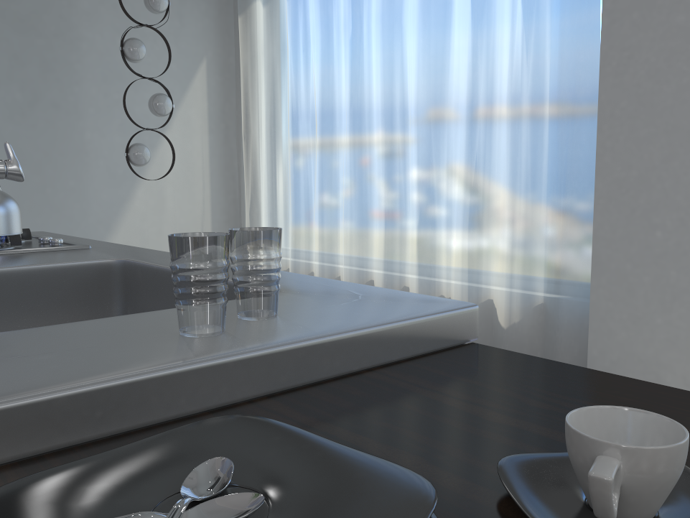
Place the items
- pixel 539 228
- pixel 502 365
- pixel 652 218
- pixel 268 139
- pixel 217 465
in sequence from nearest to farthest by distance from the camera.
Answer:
1. pixel 217 465
2. pixel 502 365
3. pixel 652 218
4. pixel 539 228
5. pixel 268 139

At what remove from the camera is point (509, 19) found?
10.7 ft

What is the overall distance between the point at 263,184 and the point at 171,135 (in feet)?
2.72

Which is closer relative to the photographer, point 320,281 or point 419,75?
point 320,281

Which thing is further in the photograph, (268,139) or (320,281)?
(268,139)

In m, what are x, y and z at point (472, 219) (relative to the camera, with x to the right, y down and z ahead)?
(0.71, -0.22, 3.56)

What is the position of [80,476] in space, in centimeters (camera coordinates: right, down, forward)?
(-17, 14, 41)

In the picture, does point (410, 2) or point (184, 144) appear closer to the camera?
point (410, 2)

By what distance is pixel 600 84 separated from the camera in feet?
9.48

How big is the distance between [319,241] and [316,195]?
328mm

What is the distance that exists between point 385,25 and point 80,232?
2650 millimetres

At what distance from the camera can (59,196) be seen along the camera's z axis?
459 cm

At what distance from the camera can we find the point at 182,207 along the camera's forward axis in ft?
17.1

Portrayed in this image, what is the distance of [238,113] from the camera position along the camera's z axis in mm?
5366

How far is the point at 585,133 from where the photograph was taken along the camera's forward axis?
3038mm

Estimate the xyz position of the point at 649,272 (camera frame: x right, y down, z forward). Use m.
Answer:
(1.33, 0.06, 2.79)

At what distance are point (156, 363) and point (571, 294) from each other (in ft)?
9.25

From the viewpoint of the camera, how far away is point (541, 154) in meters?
3.26

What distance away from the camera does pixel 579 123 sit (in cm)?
304

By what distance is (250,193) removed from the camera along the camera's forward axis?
17.2 feet

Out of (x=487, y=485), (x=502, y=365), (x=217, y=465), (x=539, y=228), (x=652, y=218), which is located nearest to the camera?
(x=217, y=465)

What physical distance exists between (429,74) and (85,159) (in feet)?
8.59

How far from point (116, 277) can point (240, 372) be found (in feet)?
3.37
